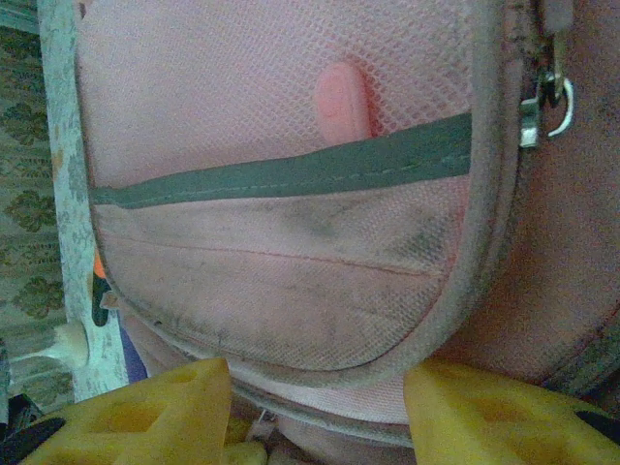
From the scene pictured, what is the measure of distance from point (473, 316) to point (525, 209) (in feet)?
0.081

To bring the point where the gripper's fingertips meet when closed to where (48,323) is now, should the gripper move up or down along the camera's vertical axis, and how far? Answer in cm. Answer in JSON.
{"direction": "down", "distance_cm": 11.2}

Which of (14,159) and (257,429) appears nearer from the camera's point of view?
(257,429)

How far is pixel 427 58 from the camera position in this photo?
0.240ft

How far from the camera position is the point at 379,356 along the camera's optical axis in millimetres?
81

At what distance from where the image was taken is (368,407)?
0.098m

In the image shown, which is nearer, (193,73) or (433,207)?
(433,207)

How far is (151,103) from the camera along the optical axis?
0.148 m

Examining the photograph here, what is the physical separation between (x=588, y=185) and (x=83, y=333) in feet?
1.900

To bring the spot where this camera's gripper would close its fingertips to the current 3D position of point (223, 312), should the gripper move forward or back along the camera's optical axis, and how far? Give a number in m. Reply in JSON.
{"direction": "forward", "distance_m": 0.027}

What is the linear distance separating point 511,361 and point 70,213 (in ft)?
1.896

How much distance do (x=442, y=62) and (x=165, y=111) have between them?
0.109m

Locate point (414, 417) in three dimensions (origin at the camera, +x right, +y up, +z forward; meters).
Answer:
(0.023, -0.041, 0.084)

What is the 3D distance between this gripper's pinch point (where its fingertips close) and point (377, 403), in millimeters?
17

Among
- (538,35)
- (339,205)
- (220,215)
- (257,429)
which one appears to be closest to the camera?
(538,35)

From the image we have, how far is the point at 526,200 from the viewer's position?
71 mm

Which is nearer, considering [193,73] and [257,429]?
[193,73]

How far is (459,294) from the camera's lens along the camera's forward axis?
0.224 feet

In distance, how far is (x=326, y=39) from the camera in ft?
0.295

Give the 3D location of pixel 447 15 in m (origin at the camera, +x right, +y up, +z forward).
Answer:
(0.025, 0.040, 0.069)

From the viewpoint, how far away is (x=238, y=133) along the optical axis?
11.5cm

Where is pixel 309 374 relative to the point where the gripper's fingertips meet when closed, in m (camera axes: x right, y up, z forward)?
(-0.002, -0.001, 0.003)

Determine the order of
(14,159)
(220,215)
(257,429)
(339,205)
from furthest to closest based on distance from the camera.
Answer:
(14,159), (257,429), (220,215), (339,205)

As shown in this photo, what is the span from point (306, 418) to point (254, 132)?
0.088 meters

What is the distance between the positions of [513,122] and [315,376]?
0.071 meters

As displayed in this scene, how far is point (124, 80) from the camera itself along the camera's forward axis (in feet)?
0.529

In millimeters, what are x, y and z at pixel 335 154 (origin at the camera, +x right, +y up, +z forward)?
(5, 18, 87)
